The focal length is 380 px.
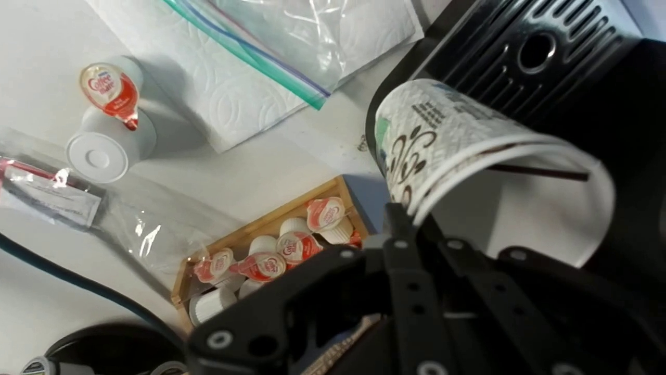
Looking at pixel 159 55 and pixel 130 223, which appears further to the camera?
pixel 130 223

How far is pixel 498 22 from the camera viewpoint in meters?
0.251

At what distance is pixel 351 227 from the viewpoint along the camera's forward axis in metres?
0.320

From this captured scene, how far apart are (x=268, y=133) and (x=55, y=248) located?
0.209 metres

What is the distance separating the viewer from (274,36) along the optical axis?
0.850 feet

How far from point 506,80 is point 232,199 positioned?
0.234m

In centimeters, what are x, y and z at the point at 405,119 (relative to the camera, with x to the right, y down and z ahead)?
(3.6, -3.6, 19.7)

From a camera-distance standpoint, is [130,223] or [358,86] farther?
[130,223]

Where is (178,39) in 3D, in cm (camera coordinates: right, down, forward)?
(-10.6, -10.1, 25.8)

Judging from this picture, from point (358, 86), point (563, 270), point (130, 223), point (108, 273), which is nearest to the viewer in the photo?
point (563, 270)

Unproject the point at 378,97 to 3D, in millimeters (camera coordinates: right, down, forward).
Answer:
(32, -70, 292)

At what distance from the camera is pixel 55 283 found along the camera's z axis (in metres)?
0.342

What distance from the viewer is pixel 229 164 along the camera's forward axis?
1.024 feet

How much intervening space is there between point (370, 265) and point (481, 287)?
0.121ft

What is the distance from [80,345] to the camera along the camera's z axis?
0.365m

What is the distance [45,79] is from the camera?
26.0 centimetres

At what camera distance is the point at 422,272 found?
10.4 centimetres

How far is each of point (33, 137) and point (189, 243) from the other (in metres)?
0.139

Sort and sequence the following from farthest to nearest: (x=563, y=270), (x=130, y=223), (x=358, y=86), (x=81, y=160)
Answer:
(x=130, y=223)
(x=358, y=86)
(x=81, y=160)
(x=563, y=270)

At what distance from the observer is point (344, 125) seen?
0.311 m

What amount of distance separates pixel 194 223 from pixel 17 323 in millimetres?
200

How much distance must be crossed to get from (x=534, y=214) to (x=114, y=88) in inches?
10.22

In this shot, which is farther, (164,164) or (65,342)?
(65,342)
